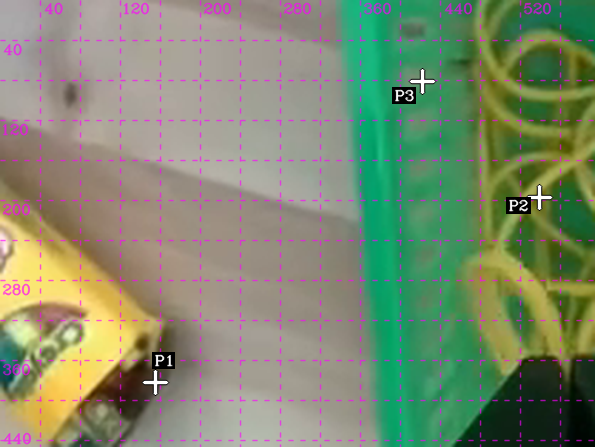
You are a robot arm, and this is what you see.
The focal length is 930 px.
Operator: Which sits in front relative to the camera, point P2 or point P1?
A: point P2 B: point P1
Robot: A: point P2
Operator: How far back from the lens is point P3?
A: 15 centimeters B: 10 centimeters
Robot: A: 15 centimeters
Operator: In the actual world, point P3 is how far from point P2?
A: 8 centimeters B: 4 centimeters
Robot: B: 4 centimeters
